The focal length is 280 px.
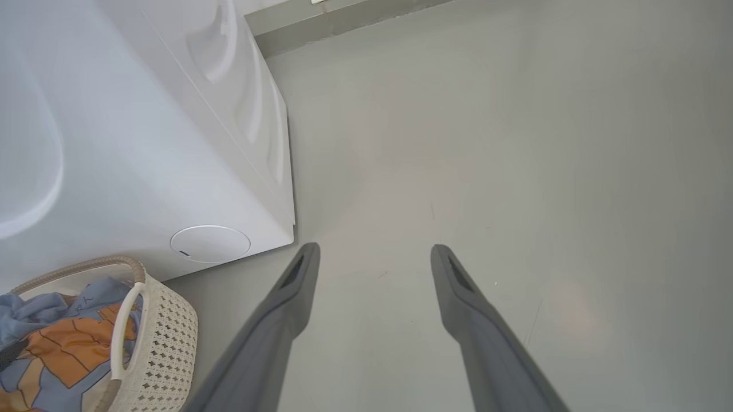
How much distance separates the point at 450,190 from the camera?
1.501ft

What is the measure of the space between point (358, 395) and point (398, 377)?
0.169ft

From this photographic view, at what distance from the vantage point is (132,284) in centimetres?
39.4

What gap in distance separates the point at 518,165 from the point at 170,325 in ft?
1.815

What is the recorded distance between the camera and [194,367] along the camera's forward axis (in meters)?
0.385

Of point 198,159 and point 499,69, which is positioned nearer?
point 198,159

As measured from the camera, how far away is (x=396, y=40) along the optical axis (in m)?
0.771

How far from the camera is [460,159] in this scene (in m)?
0.487

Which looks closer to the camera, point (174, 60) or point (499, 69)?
point (174, 60)

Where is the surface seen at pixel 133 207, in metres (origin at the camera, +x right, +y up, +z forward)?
(-0.262, -0.004, 0.314)

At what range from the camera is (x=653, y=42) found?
54.8 cm

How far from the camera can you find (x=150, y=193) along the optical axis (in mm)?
304

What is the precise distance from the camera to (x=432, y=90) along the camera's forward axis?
0.614 meters

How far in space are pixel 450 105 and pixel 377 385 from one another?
1.660 ft

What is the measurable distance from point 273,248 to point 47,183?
26.2 centimetres

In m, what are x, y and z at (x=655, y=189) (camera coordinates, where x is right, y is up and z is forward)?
(0.412, 0.021, 0.383)

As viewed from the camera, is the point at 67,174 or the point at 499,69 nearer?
the point at 67,174
